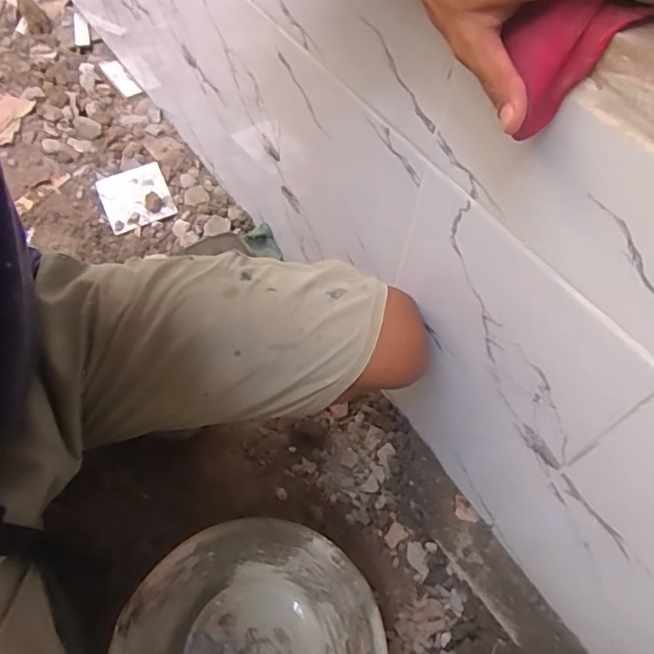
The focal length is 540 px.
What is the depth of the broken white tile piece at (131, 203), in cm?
99.7
